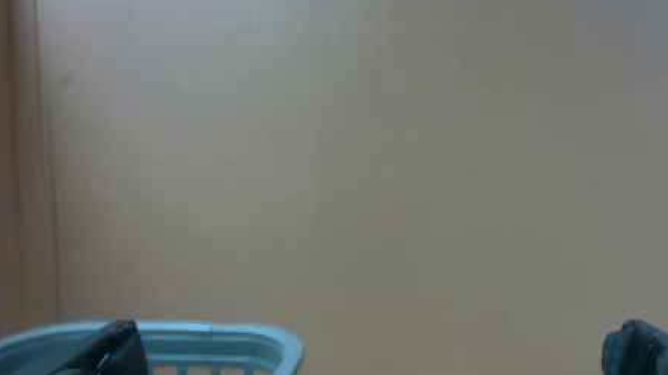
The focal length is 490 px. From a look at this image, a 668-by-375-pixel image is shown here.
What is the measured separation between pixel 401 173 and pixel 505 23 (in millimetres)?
268

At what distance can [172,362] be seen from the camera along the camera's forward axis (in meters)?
0.509

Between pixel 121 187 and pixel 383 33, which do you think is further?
pixel 121 187

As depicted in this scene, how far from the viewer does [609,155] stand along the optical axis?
2.203 feet

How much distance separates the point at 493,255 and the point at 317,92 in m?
0.358

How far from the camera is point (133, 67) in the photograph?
78.2 cm

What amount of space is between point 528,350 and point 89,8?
853 millimetres

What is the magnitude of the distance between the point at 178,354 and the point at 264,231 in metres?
0.279

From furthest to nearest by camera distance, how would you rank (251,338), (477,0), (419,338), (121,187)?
(121,187), (419,338), (477,0), (251,338)

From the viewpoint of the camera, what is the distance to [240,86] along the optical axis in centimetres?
75.6

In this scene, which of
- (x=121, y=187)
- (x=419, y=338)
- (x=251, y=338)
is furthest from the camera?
(x=121, y=187)

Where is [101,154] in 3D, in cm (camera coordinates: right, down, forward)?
(-36.0, -5.3, 80.1)

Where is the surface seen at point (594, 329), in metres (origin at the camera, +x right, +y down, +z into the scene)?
(0.388, 0.211, 0.695)

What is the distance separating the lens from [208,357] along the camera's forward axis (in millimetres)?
508

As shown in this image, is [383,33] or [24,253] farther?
[24,253]

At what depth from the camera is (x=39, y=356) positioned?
0.529m

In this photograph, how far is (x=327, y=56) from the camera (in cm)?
73.0

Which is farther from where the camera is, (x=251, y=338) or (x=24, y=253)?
(x=24, y=253)

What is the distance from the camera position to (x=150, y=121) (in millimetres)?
783

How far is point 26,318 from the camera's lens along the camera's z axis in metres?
0.795

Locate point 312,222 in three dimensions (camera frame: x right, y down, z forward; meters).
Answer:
(-0.030, 0.052, 0.752)

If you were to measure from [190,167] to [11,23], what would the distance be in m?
0.361

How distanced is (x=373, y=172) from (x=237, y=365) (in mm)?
342
